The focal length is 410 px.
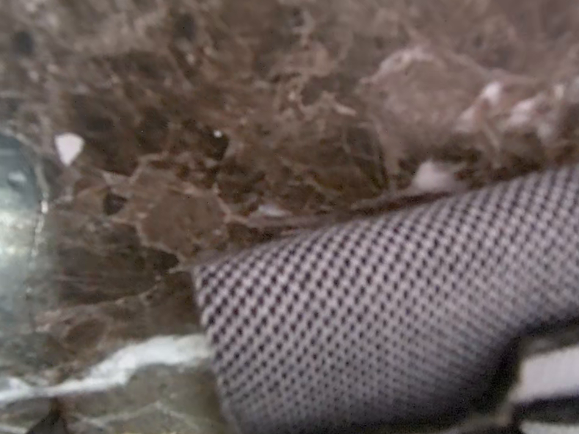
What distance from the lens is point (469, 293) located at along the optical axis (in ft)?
0.250

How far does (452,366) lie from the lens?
0.268 feet

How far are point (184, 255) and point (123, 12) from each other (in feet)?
0.136

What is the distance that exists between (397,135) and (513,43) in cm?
2.4

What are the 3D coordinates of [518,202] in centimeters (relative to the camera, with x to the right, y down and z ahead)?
(4.1, -0.2, 7.6)

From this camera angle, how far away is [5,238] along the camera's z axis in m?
0.072

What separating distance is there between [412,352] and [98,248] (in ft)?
0.203

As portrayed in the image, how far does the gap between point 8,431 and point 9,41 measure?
0.081 meters

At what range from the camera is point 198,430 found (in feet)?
0.335

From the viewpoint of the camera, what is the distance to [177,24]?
2.44 inches

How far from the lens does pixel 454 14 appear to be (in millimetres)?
69

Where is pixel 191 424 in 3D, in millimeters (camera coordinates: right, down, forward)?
(-24, 47, 101)

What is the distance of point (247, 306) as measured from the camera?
72mm

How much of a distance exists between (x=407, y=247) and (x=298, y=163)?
0.024 meters

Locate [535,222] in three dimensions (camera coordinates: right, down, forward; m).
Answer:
(0.043, 0.001, 0.075)

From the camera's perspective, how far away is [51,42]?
6.0 centimetres

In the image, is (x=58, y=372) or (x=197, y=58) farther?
(x=58, y=372)

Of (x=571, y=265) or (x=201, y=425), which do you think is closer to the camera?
(x=571, y=265)

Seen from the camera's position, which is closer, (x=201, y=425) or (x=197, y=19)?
(x=197, y=19)

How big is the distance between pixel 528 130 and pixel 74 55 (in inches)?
3.22

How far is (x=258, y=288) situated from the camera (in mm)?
72
